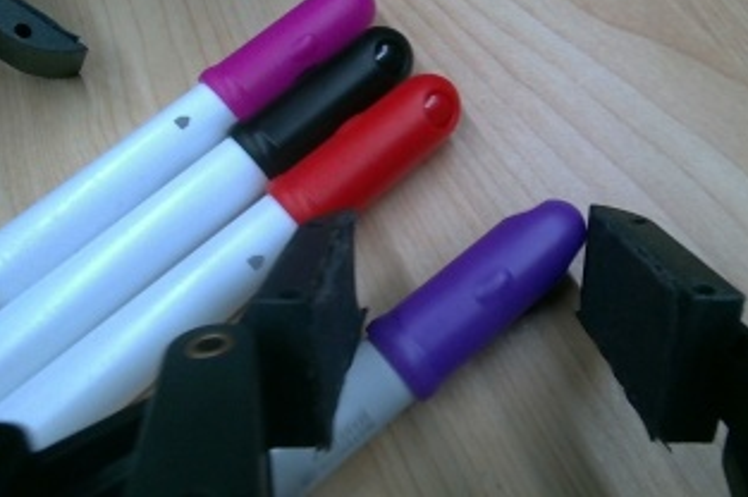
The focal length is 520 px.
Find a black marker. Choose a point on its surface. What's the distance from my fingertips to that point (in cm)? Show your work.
Where the fingertips would meet: pixel (467, 241), depth ≈ 11.2 cm
Black marker: pixel (321, 96), depth ≈ 11.3 cm
Forward = object depth − fingertip depth = 11.3 − 11.2 = 0.1 cm
Right of the fingertips ≈ -3.2 cm
Down from the fingertips ≈ -3.1 cm
Distance = √(forward² + right² + down²) = √(0.1² + (-3.2)² + (-3.1)²) = 4.5 cm
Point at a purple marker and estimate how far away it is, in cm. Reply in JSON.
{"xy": [476, 292], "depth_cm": 9.6}
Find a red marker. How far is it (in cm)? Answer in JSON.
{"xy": [369, 149], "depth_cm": 10.7}
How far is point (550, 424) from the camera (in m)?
0.099
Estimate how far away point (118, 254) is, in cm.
9.9
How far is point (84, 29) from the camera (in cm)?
14.5
